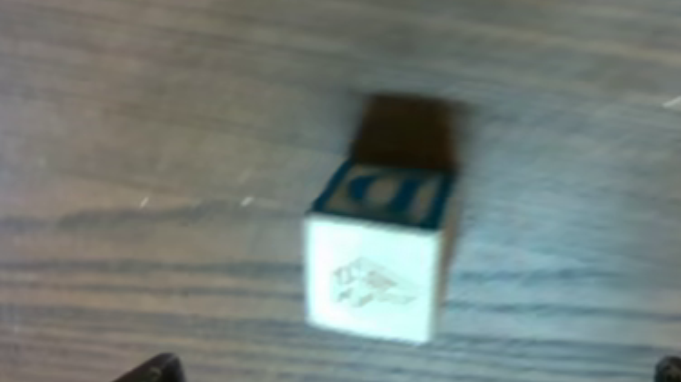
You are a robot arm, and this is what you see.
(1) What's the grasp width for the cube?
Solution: ~30 millimetres
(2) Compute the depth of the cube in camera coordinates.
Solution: ~128 millimetres
